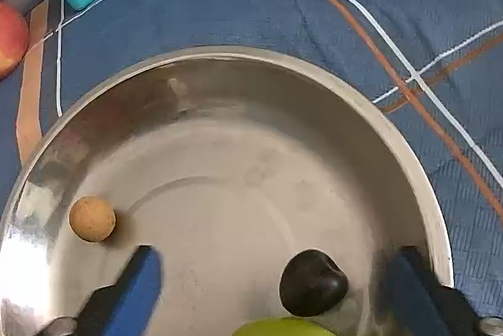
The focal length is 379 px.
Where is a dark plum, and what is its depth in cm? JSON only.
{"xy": [314, 281], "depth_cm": 14.2}
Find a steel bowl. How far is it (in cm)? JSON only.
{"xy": [214, 73], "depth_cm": 19.2}
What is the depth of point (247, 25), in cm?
22.5
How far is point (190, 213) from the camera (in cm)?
19.0
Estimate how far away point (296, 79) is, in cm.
17.3
